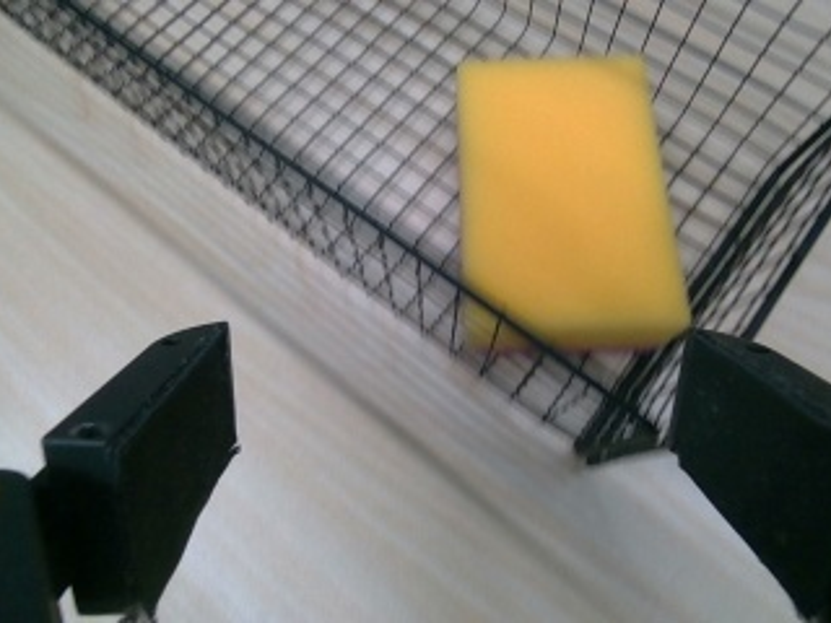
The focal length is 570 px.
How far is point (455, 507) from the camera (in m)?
0.19
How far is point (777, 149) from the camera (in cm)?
22.9
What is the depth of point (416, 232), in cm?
22.6
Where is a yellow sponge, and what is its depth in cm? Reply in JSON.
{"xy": [572, 203], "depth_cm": 18.8}
